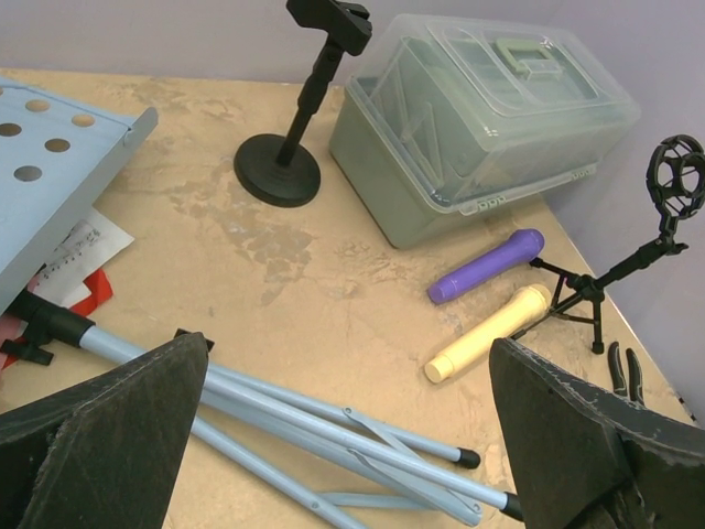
For the point at x=327, y=193 and the point at x=134, y=449, which is farther from the camera?
[A] the point at x=134, y=449 [B] the point at x=327, y=193

[B] the point at x=327, y=193

Is the point at x=207, y=150 more distant from the camera than 36 inches?
[A] Yes [B] No

[B] No

The point at x=134, y=449 and the point at x=449, y=105: distance?
[A] 106.6 inches [B] 59.3 inches [C] 18.4 inches [D] 33.1 inches

[C] 18.4 inches

Identify whichever of the point at x=365, y=131 and the point at x=449, y=105 lies farther from the camera.
[A] the point at x=449, y=105 [B] the point at x=365, y=131

[B] the point at x=365, y=131

Along the viewing direction, how far away is the point at x=30, y=175?
[A] 16.2 inches [B] 24.7 inches

[A] 16.2 inches

Quick one: depth of the point at x=285, y=375?
[A] 28.9 inches [B] 45.1 inches [C] 18.5 inches

[C] 18.5 inches

Tell me how far it is between the point at x=207, y=150 and the point at x=327, y=193.
[A] 6.1 inches [B] 18.2 inches [C] 3.5 inches [D] 10.6 inches

[A] 6.1 inches

